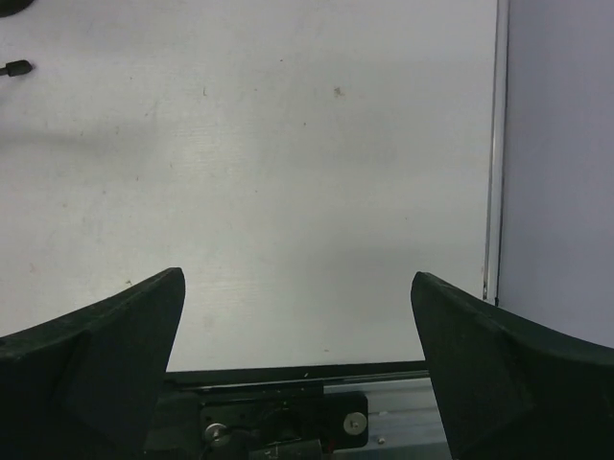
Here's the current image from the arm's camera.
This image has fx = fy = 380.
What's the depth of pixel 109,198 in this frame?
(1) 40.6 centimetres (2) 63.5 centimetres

1

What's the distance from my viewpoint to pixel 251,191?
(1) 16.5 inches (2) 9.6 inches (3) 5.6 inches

1

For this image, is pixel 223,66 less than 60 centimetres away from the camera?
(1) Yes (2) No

1

